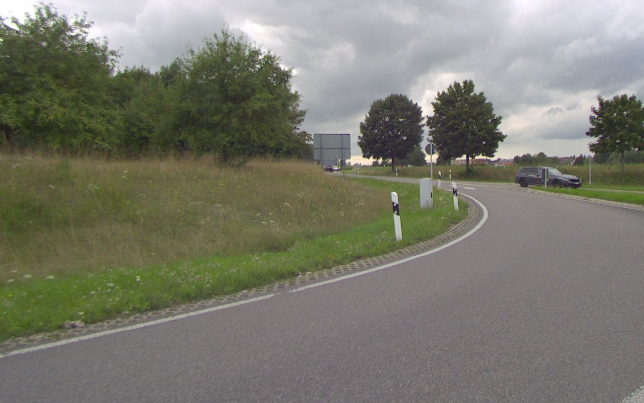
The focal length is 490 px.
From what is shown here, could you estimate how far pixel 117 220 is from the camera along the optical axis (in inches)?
452

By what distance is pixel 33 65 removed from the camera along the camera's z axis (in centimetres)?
1815

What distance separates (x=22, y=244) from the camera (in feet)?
31.1

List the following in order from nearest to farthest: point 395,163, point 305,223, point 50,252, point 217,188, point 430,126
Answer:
point 50,252
point 305,223
point 217,188
point 430,126
point 395,163

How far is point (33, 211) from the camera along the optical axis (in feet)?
34.4

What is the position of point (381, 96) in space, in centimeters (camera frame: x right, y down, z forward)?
(871, -1462, 7007)

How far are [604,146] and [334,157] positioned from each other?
27596mm

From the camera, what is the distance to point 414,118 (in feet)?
230

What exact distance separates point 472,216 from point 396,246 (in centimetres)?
597

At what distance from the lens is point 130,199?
42.1ft

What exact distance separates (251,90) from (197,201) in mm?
9596

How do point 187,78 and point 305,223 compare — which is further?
point 187,78

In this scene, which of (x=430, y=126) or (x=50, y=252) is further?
(x=430, y=126)

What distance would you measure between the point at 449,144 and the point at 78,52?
41903 mm

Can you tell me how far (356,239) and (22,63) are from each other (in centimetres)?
1626

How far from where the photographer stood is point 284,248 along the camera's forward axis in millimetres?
11331

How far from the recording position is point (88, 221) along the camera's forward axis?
11.0m

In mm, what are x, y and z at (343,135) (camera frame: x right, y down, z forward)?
(1913, -5674, 43331)

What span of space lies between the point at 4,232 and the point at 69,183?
327 centimetres

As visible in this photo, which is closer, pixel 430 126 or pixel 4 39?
pixel 4 39

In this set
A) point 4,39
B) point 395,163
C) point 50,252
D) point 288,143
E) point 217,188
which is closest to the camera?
point 50,252

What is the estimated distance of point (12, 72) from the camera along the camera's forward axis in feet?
66.8

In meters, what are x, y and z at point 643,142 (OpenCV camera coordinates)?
(31.58, -5.54, 46.28)
